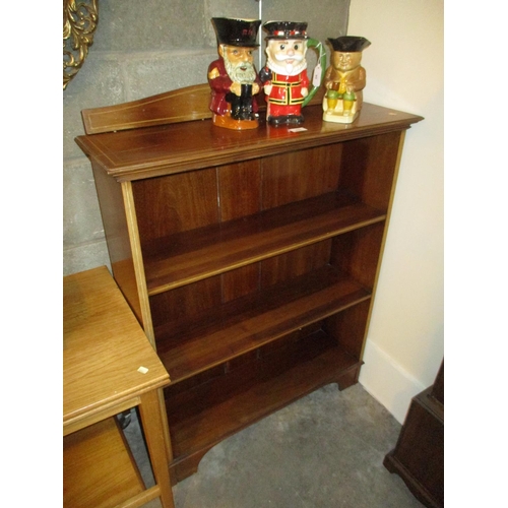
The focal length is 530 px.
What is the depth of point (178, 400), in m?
1.602
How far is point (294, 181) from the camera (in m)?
1.531
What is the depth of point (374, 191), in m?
1.519
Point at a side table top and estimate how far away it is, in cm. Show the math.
Pixel: (102, 347)
Edge pixels: (93, 268), (110, 406)
Span in the image = sqrt((110 - 93)^2 + (406 - 268)^2) = 139 px
True span: about 30.3 cm
Depth = focal length * true span / span in the image = 530 * 30.3 / 139 = 115.5 cm
